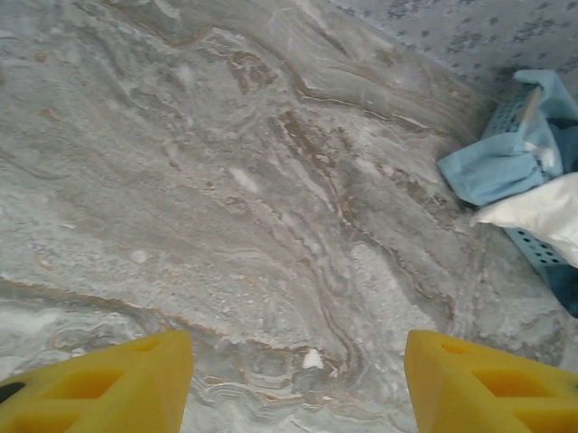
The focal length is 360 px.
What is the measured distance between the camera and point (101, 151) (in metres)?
0.277

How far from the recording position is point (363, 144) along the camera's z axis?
41.6 cm

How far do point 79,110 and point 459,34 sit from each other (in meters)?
0.491

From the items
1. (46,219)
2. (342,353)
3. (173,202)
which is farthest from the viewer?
(342,353)

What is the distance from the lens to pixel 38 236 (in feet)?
0.806

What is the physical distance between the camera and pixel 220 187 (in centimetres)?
31.9

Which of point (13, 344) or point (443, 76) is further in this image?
point (443, 76)

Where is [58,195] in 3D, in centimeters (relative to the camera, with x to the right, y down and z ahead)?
(-17.2, -1.6, 25.7)

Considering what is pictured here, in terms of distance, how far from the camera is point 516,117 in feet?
1.541

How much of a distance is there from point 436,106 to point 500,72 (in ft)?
0.514

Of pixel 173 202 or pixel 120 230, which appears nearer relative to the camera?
pixel 120 230

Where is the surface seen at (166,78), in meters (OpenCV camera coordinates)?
(-0.114, -0.125, 0.317)

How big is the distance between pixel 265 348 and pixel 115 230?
0.517 feet

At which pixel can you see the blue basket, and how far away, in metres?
(535, 252), 0.504 metres

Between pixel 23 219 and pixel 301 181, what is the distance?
0.232m

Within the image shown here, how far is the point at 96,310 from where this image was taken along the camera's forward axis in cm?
25.3

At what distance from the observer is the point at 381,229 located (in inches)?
15.80

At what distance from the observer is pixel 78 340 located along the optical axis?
9.60 inches
